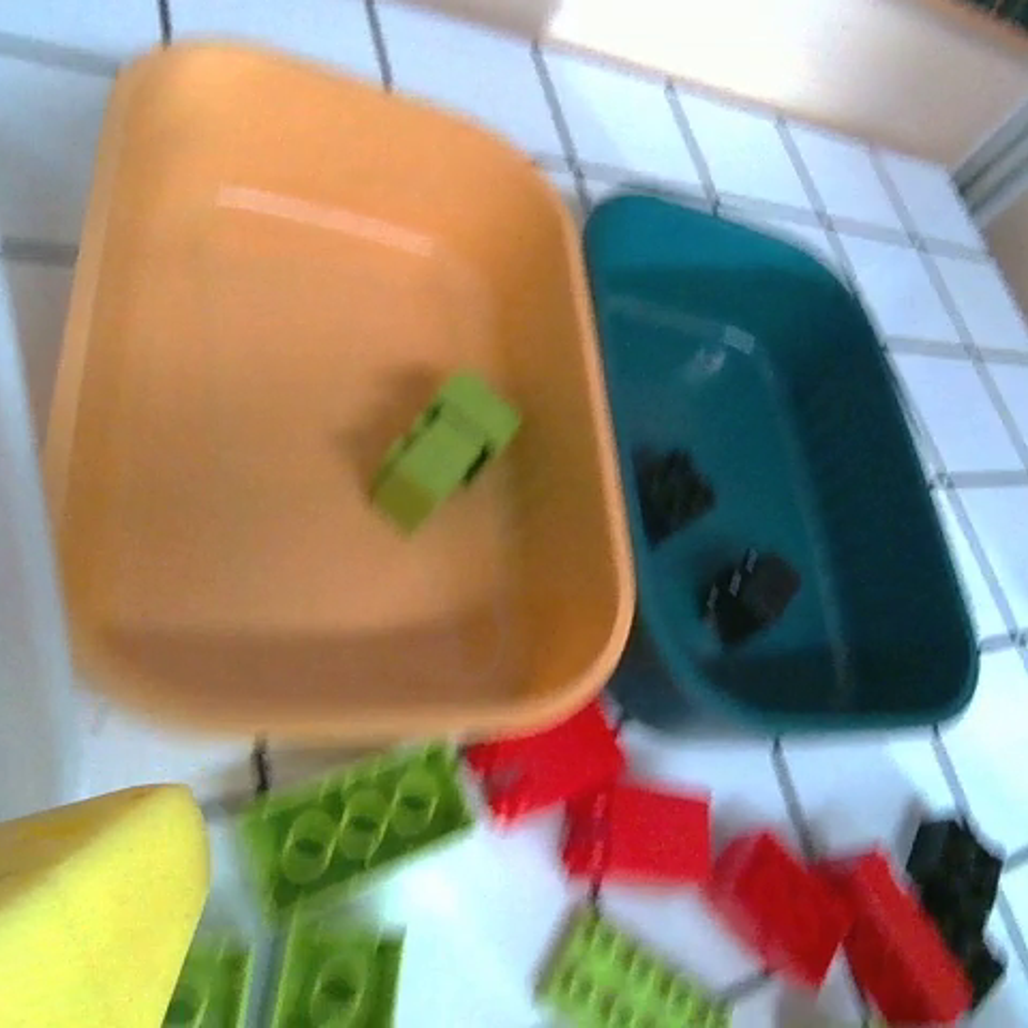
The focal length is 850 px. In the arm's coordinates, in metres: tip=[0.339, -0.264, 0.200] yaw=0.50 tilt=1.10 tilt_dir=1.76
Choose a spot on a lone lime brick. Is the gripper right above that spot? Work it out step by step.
Lone lime brick: at (442, 446)
Going straight down, the gripper lands at: (286, 947)
Gap right in the picture ≈ 0.020 m
Gap up in the picture ≈ 0.159 m
Picture right, in the arm's axes = (cos(yaw), sin(yaw)) = (cos(0.50), sin(0.50)) = (0.878, 0.479)
Picture up, in the arm's axes = (-sin(yaw), cos(yaw)) = (-0.479, 0.878)
Move = gap right · picture right + gap up · picture up = 0.020 · (0.878, 0.479) + 0.159 · (-0.479, 0.878) = (-0.059, 0.149) m
Goal = tip + move = (0.339, -0.264) + (-0.059, 0.149) = (0.280, -0.115) m
Distance to move = √((-0.059)² + 0.149²) = 0.160 m
Lined up (within 0.02 m)? 0.160 ≥ 0.02, so no
